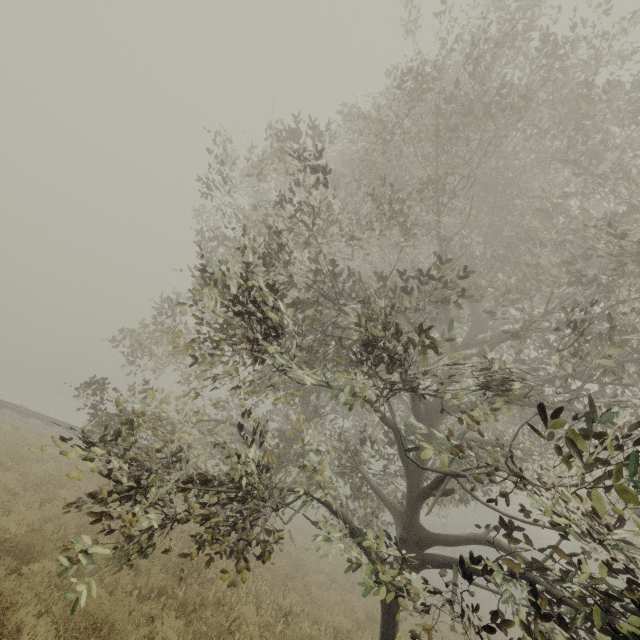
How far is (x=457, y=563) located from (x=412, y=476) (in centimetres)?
150

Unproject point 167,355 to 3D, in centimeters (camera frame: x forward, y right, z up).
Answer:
(1310, -624, -145)

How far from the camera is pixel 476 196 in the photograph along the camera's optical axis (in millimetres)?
9664

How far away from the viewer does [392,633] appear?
5613 mm

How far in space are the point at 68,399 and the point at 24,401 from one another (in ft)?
107

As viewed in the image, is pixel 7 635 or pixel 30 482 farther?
pixel 30 482

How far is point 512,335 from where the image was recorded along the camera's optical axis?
6164 millimetres

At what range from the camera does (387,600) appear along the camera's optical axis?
4.04 metres

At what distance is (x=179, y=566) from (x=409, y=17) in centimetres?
1508

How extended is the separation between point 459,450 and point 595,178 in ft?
24.7

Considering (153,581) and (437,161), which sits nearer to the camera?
(153,581)

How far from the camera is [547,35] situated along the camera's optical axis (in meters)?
6.21

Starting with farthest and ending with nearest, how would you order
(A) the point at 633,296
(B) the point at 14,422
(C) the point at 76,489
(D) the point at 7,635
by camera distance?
(B) the point at 14,422 → (C) the point at 76,489 → (A) the point at 633,296 → (D) the point at 7,635

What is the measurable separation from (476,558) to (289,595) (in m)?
7.87

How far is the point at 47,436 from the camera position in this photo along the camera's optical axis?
50.4 ft

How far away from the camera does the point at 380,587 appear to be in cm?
422

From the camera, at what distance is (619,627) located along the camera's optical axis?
103 inches

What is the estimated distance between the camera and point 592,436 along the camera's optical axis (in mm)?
2170

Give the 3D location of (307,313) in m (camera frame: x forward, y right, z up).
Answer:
(3.87, -0.15, 0.08)

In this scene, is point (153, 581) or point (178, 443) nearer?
point (178, 443)

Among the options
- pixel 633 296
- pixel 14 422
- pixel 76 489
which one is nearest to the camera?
pixel 633 296

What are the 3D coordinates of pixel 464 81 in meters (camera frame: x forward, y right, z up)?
(8.17, 3.69, 6.09)
